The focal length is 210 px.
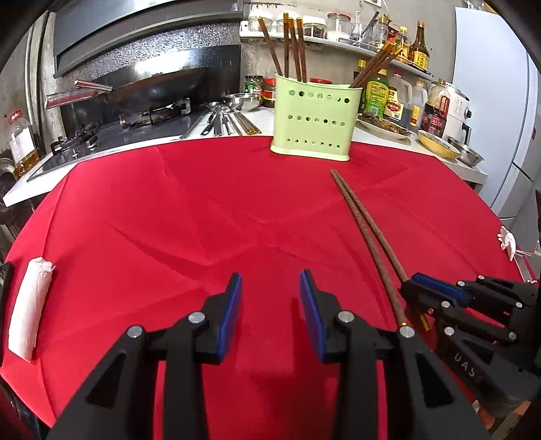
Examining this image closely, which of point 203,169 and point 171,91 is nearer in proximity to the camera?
point 203,169

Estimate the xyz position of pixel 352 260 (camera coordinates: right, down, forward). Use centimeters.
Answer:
(7.5, 2.9, 18.0)

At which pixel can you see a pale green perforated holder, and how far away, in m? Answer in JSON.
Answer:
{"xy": [314, 122], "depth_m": 0.299}

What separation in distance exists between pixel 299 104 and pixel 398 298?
292 mm

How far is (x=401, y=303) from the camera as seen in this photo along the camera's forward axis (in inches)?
5.72

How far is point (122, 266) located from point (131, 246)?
2.6 cm

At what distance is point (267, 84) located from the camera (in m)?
0.63

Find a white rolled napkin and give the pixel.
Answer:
[29,311]

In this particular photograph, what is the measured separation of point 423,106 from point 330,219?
87.9cm

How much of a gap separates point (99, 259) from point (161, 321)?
0.11 m

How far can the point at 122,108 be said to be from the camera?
1.320 feet

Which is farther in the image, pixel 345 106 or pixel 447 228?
pixel 345 106

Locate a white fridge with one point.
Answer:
[500,102]

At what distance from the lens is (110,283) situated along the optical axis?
0.472 ft

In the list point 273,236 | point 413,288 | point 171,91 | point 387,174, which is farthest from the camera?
point 171,91

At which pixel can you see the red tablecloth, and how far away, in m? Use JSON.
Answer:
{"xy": [169, 220], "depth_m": 0.208}

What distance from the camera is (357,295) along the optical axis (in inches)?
6.05

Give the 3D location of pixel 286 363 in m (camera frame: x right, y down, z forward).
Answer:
(0.011, 0.088, 0.115)

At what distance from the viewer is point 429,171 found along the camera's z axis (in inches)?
14.27

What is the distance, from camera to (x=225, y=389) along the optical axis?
10.0 cm

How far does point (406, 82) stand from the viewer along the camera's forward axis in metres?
0.58
